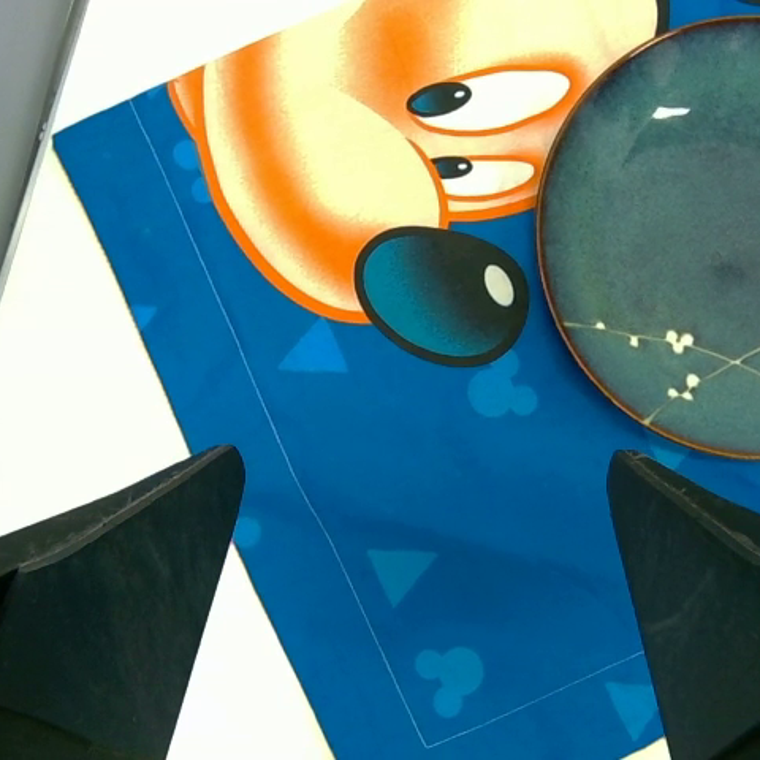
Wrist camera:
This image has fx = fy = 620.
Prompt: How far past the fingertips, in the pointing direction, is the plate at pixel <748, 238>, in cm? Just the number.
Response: 17.6

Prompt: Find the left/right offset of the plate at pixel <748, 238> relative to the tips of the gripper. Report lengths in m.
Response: 0.157 to the right

